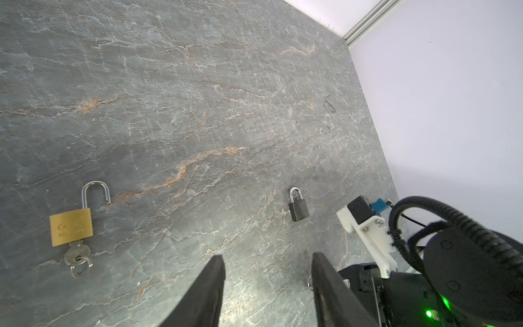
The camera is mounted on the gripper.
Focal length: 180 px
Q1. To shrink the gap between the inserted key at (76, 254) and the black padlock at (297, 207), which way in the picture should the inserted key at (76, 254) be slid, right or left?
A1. Right.

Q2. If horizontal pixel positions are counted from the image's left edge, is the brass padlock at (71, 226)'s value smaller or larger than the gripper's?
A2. Smaller.

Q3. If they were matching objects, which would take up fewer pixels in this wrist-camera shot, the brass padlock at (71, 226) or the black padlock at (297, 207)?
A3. The black padlock.

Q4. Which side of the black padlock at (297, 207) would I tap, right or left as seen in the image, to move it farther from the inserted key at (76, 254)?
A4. Left.

